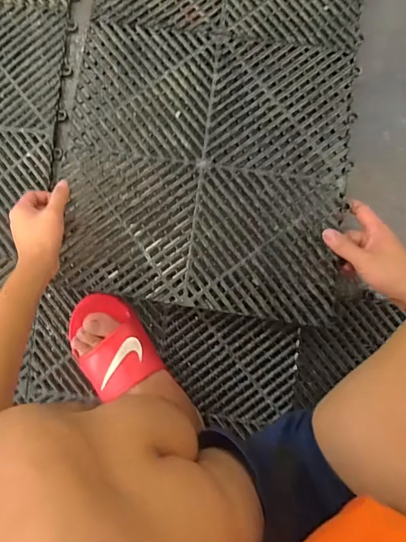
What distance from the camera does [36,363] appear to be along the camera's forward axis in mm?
603

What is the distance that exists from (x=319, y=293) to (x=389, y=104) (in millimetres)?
308

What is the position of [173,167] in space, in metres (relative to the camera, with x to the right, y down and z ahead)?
(-0.045, -0.150, 0.545)

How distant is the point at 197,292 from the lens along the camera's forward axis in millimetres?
553

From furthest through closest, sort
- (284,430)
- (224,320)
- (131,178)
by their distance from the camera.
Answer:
(224,320) → (131,178) → (284,430)

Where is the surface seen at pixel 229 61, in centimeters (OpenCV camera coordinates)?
(3.5, -31.0, 55.8)

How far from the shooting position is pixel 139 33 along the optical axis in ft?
1.77

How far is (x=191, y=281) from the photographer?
552 mm

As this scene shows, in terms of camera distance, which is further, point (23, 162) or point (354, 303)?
point (354, 303)

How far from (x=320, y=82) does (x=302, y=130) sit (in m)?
0.08

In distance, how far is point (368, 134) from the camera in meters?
0.61

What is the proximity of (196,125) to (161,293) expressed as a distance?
24.2 centimetres

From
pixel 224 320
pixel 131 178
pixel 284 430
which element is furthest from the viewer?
pixel 224 320

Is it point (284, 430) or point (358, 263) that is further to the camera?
point (358, 263)

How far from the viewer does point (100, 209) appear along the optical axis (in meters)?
0.53

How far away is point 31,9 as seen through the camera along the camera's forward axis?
20.96 inches

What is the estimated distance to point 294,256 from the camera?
569 mm

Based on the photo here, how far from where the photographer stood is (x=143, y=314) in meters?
0.61

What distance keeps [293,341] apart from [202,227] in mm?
221

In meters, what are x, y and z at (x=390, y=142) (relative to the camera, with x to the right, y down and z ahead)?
(0.270, -0.198, 0.624)

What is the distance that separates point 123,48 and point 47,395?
54.0cm

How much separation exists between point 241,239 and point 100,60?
332 millimetres

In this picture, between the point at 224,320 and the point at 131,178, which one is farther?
the point at 224,320
